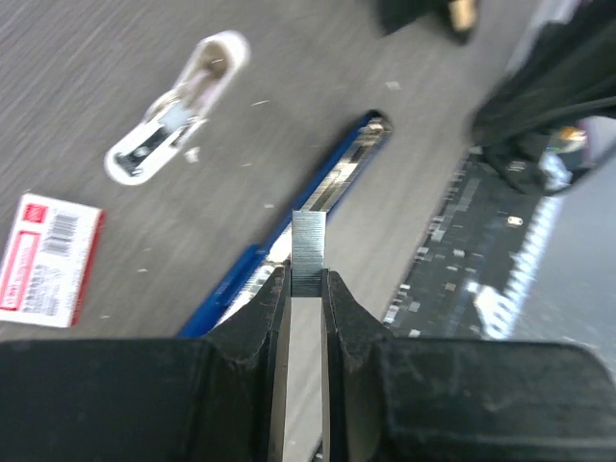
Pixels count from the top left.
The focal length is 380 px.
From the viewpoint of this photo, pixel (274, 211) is 27.5 cm away.
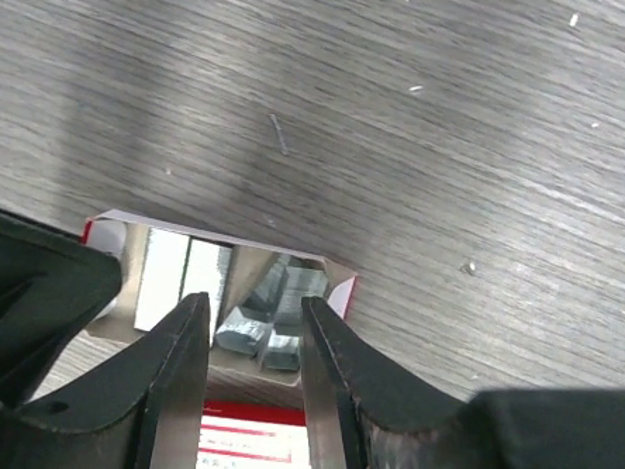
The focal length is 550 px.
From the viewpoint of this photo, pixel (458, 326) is 17.2 cm away.
